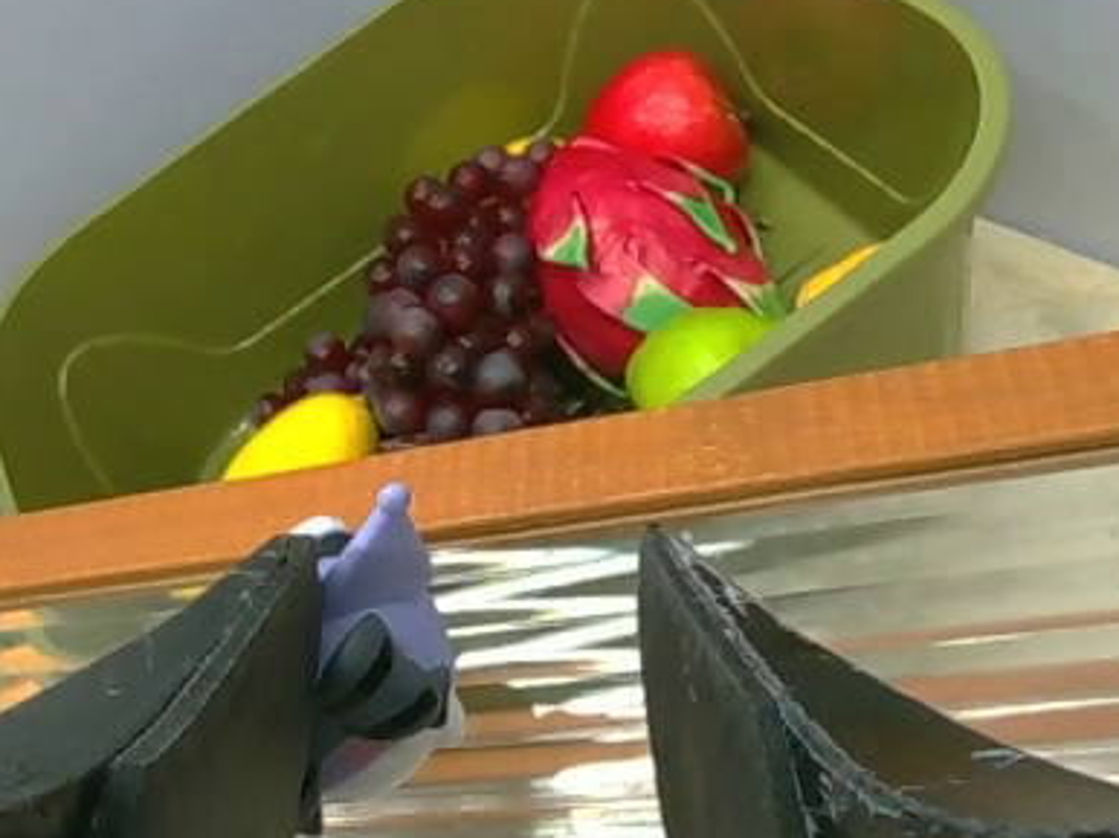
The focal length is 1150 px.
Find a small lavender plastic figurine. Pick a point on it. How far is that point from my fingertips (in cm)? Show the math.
Where the fingertips would meet: pixel (473, 555), depth: about 14.9 cm
Small lavender plastic figurine: pixel (387, 653), depth: about 14.3 cm
Ahead = object depth - fingertip depth = 14.3 - 14.9 = -0.6 cm
Right of the fingertips: about -1.1 cm
Down from the fingertips: about 1.2 cm
Total distance = sqrt(ahead^2 + right^2 + down^2) = sqrt((-0.6)^2 + (-1.1)^2 + 1.2^2) = 1.7 cm
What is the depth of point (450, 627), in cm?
18.9
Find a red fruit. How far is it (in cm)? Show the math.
Pixel: (665, 108)
Edges: (606, 83), (744, 129)
Apparent size = sqrt((744 - 606)^2 + (129 - 83)^2) = 145 px
Physical size: about 6.7 cm
Depth = focal length * physical size / apparent size = 1150 * 6.7 / 145 = 53.1 cm
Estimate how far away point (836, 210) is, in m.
0.53
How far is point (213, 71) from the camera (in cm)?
59.4
